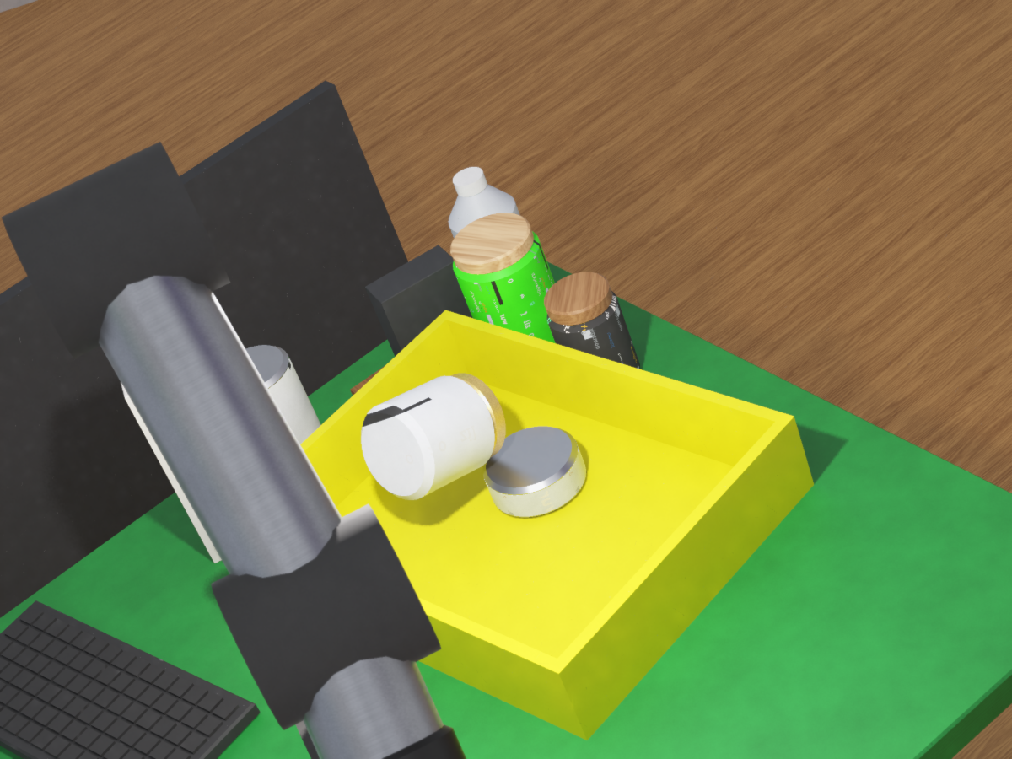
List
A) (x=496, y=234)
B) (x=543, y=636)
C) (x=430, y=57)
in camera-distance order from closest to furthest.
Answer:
(x=543, y=636) → (x=496, y=234) → (x=430, y=57)

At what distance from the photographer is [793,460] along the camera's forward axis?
1.669m

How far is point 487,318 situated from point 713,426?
0.279m

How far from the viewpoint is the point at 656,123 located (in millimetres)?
3749

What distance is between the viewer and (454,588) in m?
1.731

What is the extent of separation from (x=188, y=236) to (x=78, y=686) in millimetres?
872

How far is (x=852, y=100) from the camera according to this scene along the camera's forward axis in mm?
3610

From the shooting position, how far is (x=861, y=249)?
10.741 feet

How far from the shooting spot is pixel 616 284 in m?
3.403

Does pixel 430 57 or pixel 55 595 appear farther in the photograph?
pixel 430 57

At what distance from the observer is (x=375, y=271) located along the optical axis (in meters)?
2.389

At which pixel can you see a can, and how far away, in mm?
(535, 471), 1760 mm

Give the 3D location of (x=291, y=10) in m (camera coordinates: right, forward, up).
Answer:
(-0.472, 4.578, 0.811)

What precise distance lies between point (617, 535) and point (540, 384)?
204 millimetres

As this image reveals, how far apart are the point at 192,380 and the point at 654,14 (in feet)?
10.492

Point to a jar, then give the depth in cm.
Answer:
(433, 435), 170.2 cm

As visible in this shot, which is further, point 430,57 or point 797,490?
point 430,57

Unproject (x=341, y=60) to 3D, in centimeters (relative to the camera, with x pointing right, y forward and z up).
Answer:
(-34.0, 431.9, 66.2)

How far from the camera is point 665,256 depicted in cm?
342.1
